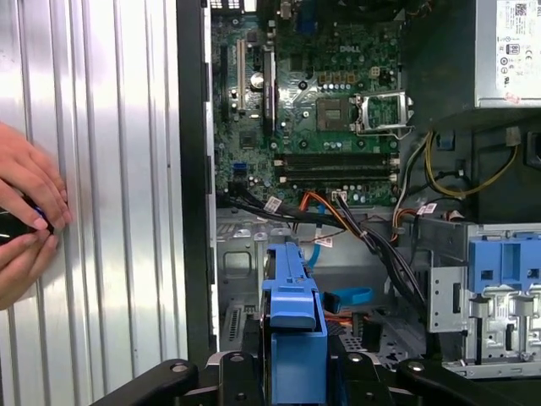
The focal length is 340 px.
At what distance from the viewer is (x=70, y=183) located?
0.441m

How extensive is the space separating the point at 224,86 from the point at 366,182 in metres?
0.217

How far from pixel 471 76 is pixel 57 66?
48.1 cm

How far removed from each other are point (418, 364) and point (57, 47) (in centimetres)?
52.4

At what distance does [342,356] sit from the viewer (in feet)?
0.379

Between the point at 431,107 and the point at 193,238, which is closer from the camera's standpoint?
the point at 193,238

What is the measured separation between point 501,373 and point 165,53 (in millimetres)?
513

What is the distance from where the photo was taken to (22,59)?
1.407 ft

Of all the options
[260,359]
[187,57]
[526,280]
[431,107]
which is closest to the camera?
[260,359]

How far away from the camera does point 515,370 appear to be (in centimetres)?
30.2

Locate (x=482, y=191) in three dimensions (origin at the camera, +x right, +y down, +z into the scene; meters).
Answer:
(0.276, -0.020, 0.429)

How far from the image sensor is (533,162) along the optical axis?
358 millimetres

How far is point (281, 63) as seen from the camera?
425 mm

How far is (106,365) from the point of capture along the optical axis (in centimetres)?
45.7

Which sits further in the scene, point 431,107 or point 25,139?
point 25,139

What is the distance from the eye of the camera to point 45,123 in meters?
0.435

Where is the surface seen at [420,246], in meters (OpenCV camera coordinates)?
(0.175, 0.046, 0.385)

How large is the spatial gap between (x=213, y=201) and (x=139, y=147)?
216 mm

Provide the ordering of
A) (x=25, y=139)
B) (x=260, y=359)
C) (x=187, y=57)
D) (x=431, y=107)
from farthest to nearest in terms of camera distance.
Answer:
(x=25, y=139) → (x=431, y=107) → (x=187, y=57) → (x=260, y=359)

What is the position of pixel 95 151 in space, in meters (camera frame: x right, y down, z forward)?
(-0.228, -0.073, 0.440)

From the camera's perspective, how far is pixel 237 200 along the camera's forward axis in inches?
15.25

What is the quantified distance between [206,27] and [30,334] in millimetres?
455

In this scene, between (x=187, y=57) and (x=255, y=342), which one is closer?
(x=255, y=342)
